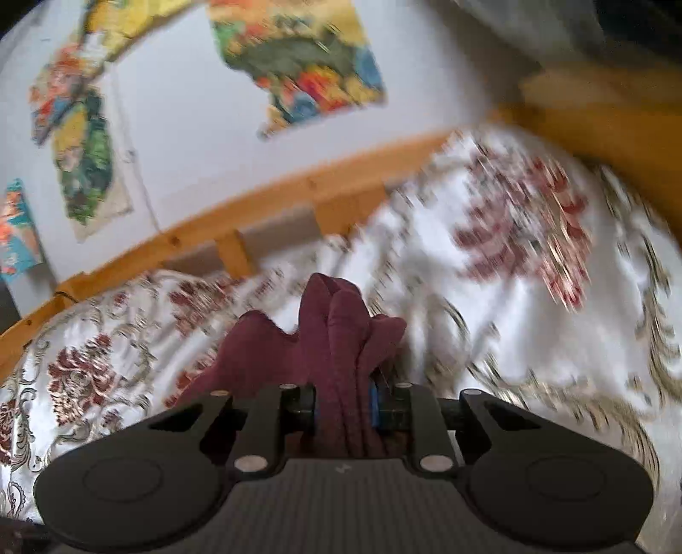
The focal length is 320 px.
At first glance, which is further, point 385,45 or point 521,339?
point 385,45

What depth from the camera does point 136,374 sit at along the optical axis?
394 mm

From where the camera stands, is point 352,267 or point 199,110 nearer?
point 352,267

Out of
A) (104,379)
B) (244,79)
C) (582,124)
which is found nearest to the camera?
(582,124)

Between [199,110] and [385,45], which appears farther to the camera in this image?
[199,110]

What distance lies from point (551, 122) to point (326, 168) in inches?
13.37

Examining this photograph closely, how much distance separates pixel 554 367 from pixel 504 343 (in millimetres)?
40

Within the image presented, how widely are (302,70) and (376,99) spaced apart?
14.0 cm

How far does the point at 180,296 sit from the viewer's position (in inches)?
20.19

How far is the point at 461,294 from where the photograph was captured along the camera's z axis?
9.33 inches

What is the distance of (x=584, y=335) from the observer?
0.173 metres

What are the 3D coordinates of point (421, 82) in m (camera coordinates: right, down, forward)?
(0.130, -0.363, 0.434)

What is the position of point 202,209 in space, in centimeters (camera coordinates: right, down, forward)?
(-28.3, -17.5, 56.5)

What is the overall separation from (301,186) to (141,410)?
396 mm

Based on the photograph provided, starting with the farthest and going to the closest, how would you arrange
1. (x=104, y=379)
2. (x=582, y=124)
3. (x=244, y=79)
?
(x=244, y=79), (x=104, y=379), (x=582, y=124)

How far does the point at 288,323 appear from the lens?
334mm

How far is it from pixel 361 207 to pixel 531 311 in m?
0.337

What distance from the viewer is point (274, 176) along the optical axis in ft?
1.733

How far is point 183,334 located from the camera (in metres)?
0.468

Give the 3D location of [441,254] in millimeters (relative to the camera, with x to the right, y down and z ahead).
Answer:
(87, -38, 273)

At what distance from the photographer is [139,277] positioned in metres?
0.544

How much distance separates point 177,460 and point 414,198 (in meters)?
0.360

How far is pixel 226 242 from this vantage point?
20.46 inches
